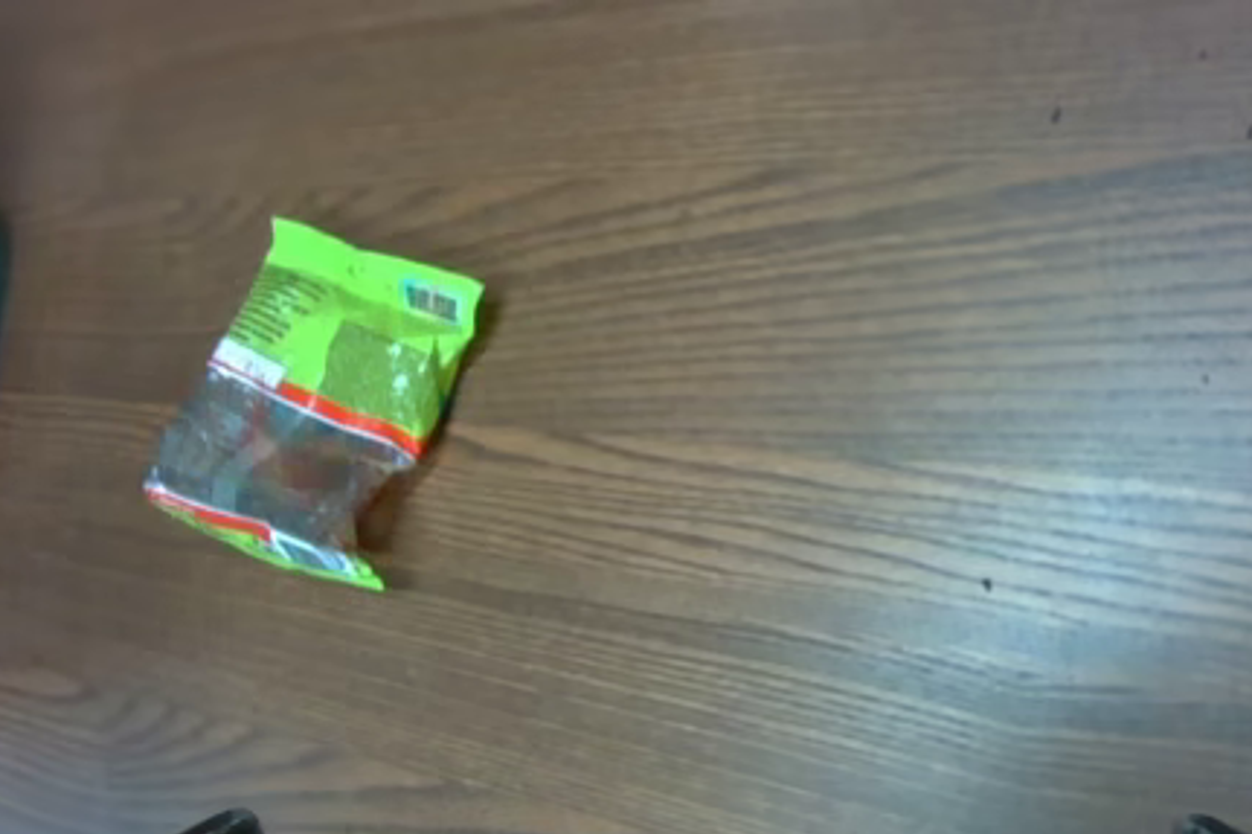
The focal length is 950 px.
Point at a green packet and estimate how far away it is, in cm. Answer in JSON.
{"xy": [306, 419], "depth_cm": 44.2}
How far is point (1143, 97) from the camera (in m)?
0.35
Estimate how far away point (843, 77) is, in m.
0.39
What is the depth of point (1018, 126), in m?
0.36
